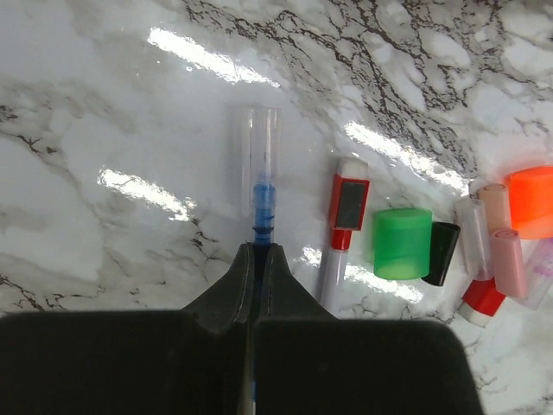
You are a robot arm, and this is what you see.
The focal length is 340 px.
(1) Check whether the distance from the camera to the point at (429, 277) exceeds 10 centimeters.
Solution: yep
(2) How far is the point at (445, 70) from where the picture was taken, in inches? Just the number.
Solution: 5.8
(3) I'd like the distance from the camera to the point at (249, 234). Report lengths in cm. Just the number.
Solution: 15.8
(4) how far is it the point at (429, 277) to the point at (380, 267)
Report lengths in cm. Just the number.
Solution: 2.8
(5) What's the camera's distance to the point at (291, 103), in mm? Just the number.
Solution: 143
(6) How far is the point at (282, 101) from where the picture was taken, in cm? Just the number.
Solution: 14.3
